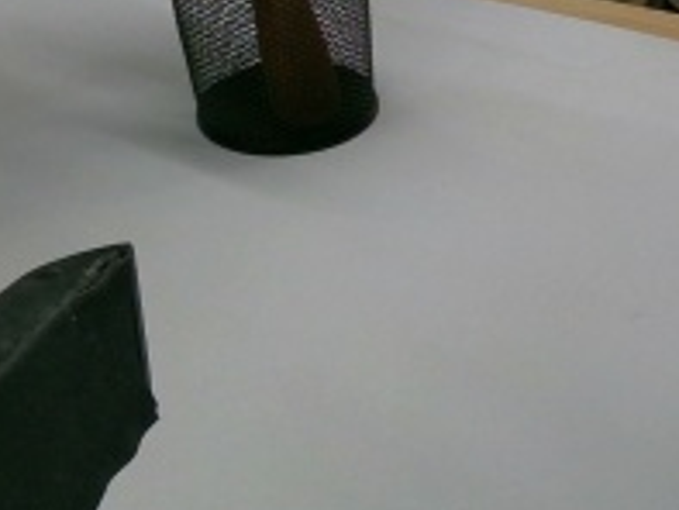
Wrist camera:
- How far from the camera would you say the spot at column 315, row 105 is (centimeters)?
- Approximately 31.1 cm.
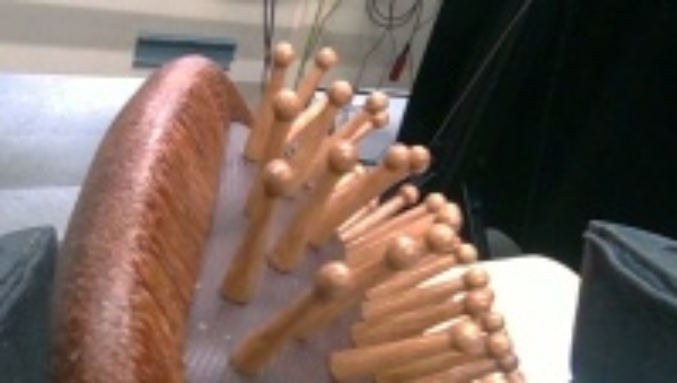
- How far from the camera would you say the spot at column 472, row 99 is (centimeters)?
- Approximately 140.9 cm.
